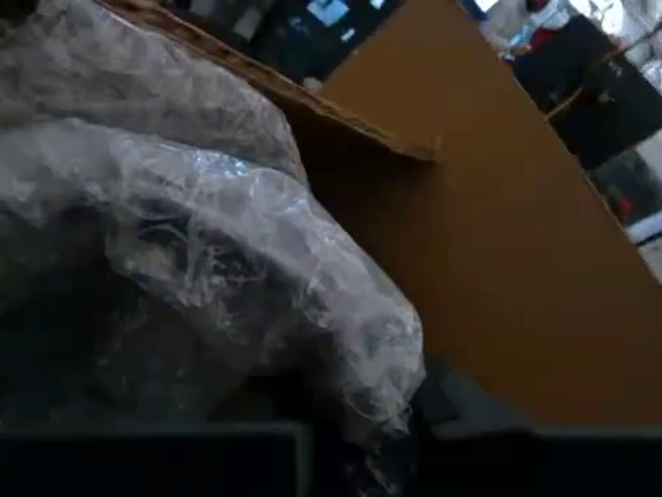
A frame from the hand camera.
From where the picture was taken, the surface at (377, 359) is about 0.068 metres away.
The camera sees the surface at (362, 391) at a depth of 0.065 metres.
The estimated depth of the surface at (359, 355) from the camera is 0.066 metres.
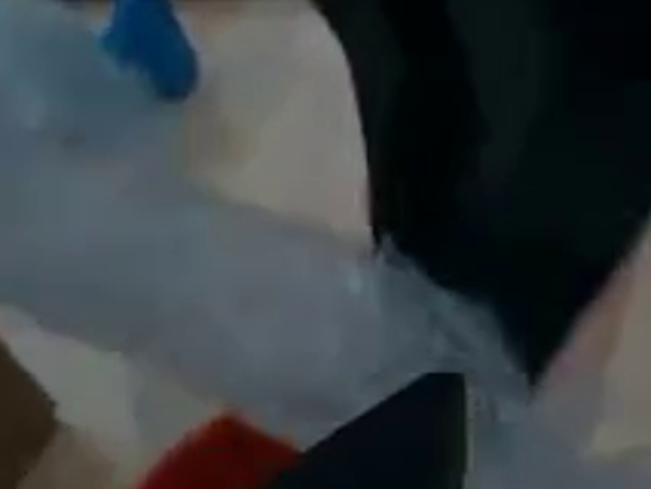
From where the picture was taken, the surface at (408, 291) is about 0.147 metres away.
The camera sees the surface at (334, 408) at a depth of 0.152 metres.
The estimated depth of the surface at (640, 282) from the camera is 0.366 metres.
